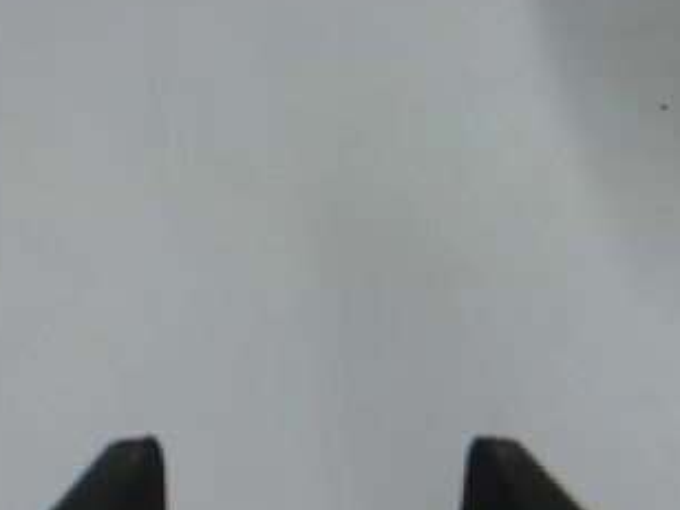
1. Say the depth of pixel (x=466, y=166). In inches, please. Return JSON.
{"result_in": 16.0}
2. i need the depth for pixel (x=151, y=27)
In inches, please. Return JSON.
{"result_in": 16.4}
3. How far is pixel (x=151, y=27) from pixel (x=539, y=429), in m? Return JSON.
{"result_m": 0.209}
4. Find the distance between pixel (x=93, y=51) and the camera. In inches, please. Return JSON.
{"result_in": 16.4}
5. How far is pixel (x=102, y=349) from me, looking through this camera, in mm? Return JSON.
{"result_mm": 397}
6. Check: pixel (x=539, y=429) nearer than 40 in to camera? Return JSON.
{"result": true}
